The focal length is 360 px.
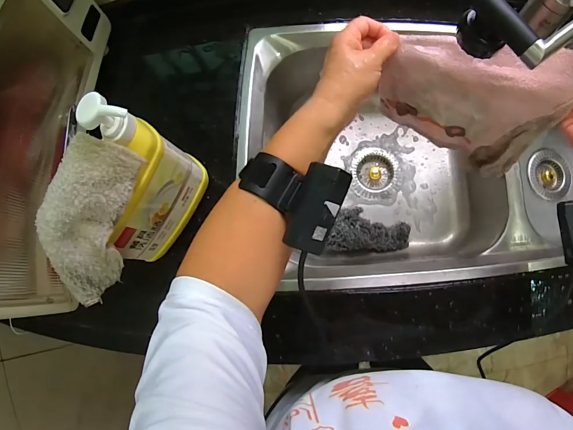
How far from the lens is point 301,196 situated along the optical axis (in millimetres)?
282

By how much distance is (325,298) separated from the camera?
0.452 m

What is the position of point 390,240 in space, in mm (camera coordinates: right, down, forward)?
(183, 46, 619)

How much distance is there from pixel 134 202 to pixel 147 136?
64 mm

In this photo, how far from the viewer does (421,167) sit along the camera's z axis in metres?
0.652

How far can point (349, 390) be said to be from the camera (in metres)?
0.252

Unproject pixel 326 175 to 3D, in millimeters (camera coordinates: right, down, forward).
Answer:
(31, -30, 274)

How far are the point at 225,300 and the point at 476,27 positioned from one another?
30.9 cm

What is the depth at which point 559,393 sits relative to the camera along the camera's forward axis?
99.5 centimetres

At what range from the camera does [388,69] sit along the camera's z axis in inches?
14.06

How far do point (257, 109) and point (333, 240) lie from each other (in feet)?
0.836

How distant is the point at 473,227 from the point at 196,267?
1.580 ft

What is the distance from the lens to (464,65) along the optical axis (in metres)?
0.316

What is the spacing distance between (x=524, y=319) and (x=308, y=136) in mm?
379

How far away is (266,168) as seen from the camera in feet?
0.970

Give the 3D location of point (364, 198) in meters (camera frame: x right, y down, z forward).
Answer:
(0.145, -0.031, 0.657)

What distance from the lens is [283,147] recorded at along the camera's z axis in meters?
0.302

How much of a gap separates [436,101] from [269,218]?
24.9cm
